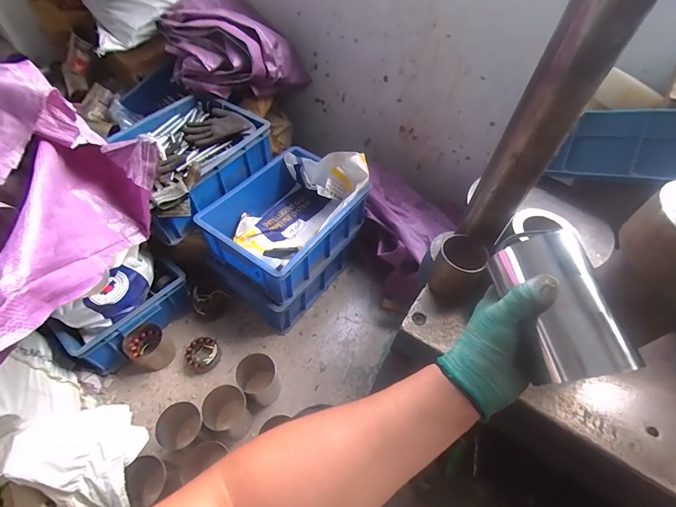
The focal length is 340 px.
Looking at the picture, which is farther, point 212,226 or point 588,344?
point 212,226

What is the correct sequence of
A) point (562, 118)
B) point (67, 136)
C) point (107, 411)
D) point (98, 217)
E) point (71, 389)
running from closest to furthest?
point (562, 118), point (67, 136), point (98, 217), point (107, 411), point (71, 389)

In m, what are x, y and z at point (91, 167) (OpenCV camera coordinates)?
(-0.423, -0.148, 0.577)

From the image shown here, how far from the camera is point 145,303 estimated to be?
85.4cm

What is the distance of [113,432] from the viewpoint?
2.179 feet

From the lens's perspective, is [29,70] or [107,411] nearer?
[29,70]

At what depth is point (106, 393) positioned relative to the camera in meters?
0.845

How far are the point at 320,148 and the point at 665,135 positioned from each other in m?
1.033

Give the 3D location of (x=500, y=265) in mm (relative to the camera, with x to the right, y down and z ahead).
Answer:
(173, 13, 356)

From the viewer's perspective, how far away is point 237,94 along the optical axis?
1.015 m

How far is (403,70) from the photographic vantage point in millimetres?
1028

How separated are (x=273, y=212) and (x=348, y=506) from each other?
82.7cm

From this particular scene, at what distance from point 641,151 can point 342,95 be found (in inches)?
35.18

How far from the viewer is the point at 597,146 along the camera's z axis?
0.633 meters

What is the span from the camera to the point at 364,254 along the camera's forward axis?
1.132 meters

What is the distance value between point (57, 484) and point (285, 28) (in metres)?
1.339

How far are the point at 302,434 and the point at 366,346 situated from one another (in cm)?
65.3

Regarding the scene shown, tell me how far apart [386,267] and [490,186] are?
0.646 metres

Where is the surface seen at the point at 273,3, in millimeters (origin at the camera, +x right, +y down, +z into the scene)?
(-214, -834, 1118)

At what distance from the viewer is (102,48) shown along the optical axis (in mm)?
1034

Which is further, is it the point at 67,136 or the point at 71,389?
the point at 71,389

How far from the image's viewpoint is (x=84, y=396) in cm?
81.8

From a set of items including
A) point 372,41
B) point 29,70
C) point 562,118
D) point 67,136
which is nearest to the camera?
point 562,118
